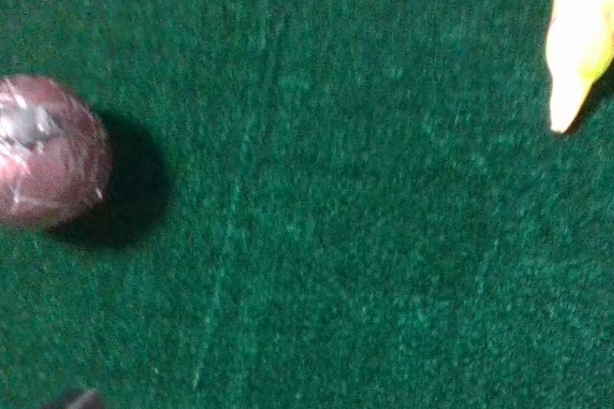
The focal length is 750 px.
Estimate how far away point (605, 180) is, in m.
0.319
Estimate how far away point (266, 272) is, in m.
0.321
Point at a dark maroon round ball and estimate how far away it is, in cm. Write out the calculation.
Pixel: (44, 143)
Edge pixels: (45, 78), (45, 227)
Span in the image = 227 - 78 = 149 px
Real span: about 5.6 cm
Depth = focal length * real span / span in the image = 750 * 5.6 / 149 = 28.2 cm
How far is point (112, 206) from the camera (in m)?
0.325
